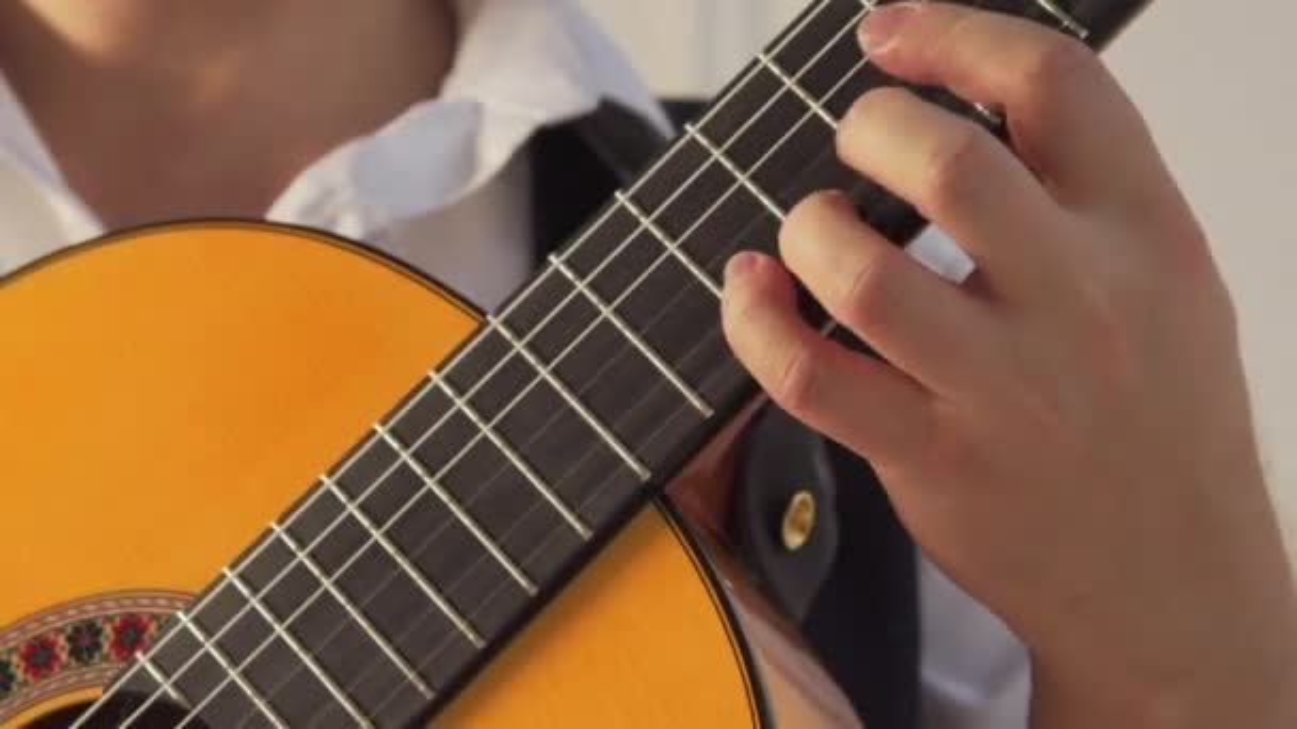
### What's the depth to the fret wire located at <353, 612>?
55.5 centimetres

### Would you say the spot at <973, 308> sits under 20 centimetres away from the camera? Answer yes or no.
no

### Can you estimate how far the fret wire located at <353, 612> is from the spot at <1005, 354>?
17.0 centimetres

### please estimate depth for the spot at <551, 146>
70.0 centimetres

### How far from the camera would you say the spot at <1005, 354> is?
50.2 centimetres

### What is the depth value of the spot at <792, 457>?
62.9 centimetres

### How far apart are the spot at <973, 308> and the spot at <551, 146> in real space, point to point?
23.0 centimetres

